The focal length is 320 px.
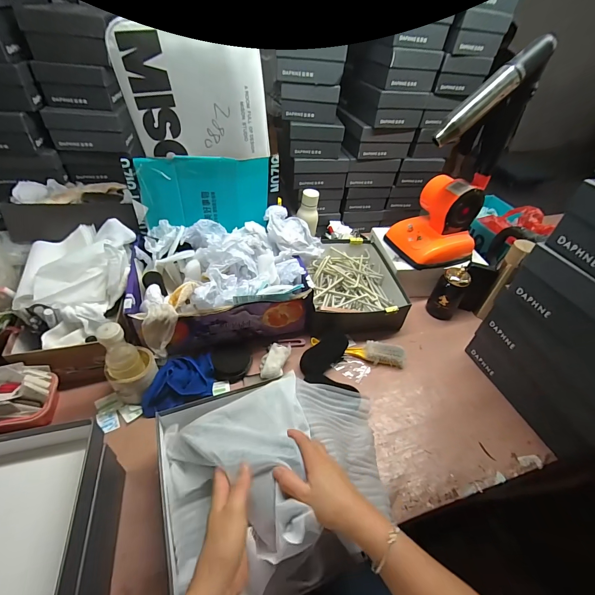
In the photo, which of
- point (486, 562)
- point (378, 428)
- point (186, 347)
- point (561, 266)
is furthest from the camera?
point (486, 562)

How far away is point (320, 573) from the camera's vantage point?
42.9 centimetres

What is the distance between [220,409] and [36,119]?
867 mm

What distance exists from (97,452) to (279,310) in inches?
16.53

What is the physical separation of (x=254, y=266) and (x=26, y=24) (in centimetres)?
73.5

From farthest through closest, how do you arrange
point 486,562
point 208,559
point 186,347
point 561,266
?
point 486,562 > point 186,347 > point 561,266 > point 208,559

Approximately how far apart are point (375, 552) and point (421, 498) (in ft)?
0.871

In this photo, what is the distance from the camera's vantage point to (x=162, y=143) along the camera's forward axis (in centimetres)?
70.2

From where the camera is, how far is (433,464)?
0.608 meters

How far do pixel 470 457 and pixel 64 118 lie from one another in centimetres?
123.9

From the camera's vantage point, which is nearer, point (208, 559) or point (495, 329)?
point (208, 559)

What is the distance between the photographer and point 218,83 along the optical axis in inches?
25.53

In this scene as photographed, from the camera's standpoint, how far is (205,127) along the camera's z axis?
0.697 meters

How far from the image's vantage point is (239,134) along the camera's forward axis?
0.718 m

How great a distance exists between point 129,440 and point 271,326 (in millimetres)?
361

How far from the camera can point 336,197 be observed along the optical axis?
1073 millimetres

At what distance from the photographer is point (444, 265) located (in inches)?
35.37

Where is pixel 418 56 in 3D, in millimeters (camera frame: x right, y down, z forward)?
(321, -638, 834)

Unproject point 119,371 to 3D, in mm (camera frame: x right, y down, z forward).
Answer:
(-339, 141, 600)

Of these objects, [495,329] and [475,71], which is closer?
[495,329]

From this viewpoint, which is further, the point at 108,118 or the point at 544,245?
the point at 108,118

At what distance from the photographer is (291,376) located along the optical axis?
56.4 centimetres

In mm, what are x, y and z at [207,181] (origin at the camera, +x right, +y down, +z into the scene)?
(-221, -284, 771)
